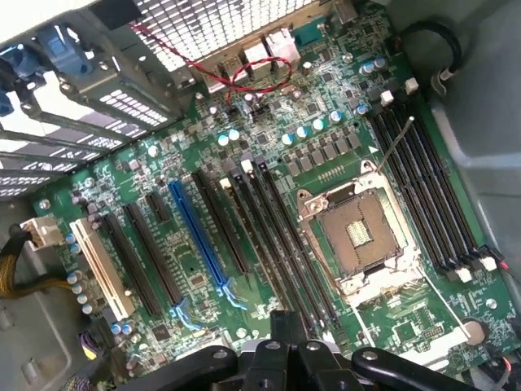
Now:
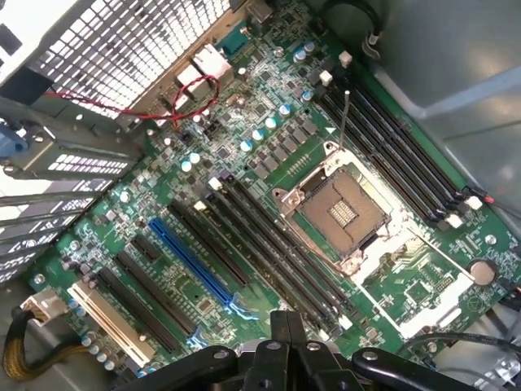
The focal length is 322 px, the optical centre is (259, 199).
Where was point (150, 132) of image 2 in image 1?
[198, 96]
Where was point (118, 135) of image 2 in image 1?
[167, 89]
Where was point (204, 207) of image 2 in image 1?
[229, 185]
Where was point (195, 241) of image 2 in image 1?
[208, 215]
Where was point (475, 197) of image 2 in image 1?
[492, 258]
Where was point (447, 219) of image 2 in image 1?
[457, 271]
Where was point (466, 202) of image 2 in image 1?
[481, 260]
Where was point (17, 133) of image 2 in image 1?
[86, 54]
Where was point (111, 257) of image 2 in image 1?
[121, 204]
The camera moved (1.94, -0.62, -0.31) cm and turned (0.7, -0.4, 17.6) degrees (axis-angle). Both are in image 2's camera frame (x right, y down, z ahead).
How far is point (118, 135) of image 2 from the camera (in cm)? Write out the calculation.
Same point in image 1: (167, 89)
Lens distortion: small
Corrected for the turn = (167, 89) rotated by (-0.7, 0.4, -17.6) degrees = (142, 126)
Shift in x = 142 - 118 = 24 px
Pixels from centre = 142 - 259 = -117 px
Depth = (focal length * move right - pixels from centre * move ahead) / shift = (322 * 1.94 - (-117) * (-0.31)) / 24 = (624.68 - 36.27) / 24 = 588.41 / 24 = 24.5 cm
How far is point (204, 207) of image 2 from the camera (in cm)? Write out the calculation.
Same point in image 1: (229, 185)
Lens distortion: small
Corrected for the turn = (229, 185) rotated by (-0.7, 0.4, -17.6) degrees = (229, 198)
Shift in x = 229 - 204 = 25 px
Pixels from centre = 229 - 259 = -30 px
Depth = (focal length * move right - pixels from centre * move ahead) / shift = (322 * 1.94 - (-30) * (-0.31)) / 25 = (624.68 - 9.3) / 25 = 615.38 / 25 = 24.6 cm
